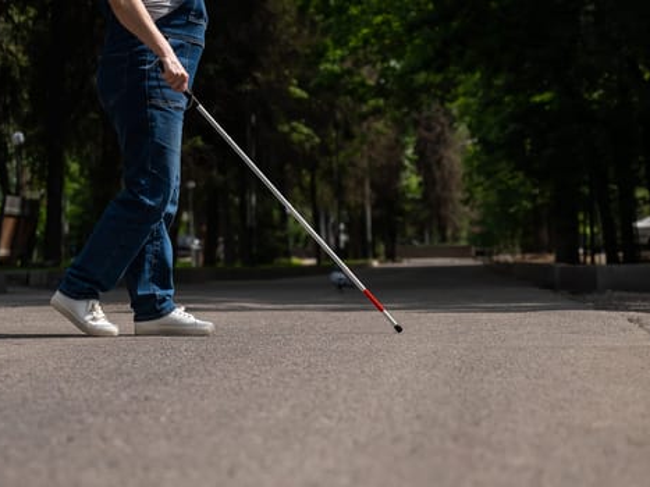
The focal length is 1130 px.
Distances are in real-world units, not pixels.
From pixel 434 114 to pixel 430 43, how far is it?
3812 centimetres

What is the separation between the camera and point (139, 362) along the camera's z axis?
16.0 feet

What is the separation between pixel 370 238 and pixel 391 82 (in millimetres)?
44134

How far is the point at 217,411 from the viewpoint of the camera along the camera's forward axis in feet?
11.7

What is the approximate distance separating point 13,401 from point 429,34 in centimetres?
1647

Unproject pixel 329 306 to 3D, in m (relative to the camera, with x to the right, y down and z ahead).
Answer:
(0.04, 0.63, 11.29)

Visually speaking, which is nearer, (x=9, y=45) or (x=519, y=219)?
(x=9, y=45)

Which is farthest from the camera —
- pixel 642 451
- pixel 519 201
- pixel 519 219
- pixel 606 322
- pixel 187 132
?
pixel 519 219

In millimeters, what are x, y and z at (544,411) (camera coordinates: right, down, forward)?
(697, 532, 3595)

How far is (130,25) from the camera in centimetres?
578

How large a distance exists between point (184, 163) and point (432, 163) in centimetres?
3849

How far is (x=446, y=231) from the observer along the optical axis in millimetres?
64808

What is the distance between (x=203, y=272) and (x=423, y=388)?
72.6 feet

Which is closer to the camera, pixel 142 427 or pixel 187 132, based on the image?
pixel 142 427

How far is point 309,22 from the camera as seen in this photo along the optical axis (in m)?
35.3

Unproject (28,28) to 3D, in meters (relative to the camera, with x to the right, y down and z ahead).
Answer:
(-6.20, -4.50, 23.72)

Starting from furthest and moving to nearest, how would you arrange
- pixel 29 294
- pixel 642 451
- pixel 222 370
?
pixel 29 294
pixel 222 370
pixel 642 451

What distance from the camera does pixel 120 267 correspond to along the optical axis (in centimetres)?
605

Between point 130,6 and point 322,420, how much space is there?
10.1 ft

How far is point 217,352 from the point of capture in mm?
5344

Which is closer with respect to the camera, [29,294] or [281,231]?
[29,294]

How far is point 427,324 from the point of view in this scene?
25.5 feet

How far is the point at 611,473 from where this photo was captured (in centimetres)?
269
